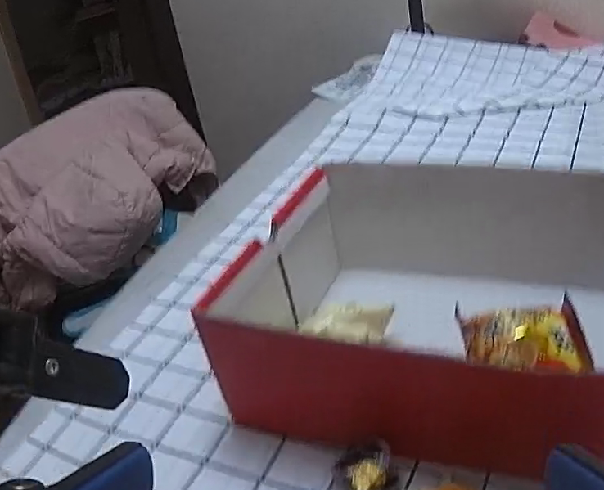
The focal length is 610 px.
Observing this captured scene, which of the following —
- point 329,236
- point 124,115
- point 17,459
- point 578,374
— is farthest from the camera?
point 124,115

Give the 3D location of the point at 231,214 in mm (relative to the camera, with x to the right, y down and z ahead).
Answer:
(-84, -36, 721)

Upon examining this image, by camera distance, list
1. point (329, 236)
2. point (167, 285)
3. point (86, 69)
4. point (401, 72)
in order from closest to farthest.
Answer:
point (329, 236)
point (167, 285)
point (401, 72)
point (86, 69)

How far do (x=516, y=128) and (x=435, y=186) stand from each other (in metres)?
0.361

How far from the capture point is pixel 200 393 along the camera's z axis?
1.526 ft

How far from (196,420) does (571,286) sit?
32.3 cm

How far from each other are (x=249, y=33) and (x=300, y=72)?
15.5 cm

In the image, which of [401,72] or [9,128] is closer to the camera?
[401,72]

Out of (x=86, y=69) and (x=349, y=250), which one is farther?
(x=86, y=69)

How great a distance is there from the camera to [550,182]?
44.2 cm

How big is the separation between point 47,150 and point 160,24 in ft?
5.807

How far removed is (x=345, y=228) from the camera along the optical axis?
0.545 m

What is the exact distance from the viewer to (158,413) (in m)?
0.457

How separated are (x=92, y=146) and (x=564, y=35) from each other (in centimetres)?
96.5

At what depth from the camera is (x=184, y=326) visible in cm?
54.8

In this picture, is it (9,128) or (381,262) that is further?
(9,128)

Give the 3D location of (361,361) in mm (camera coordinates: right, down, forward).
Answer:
(32, 62, 323)

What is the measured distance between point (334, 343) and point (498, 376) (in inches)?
3.50

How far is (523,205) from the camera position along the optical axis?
46.2cm

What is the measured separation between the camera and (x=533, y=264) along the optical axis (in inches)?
19.01

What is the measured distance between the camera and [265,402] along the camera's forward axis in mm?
394

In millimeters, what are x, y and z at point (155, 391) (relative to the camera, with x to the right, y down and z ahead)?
(-121, 117, 480)

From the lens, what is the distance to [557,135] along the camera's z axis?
0.744 m
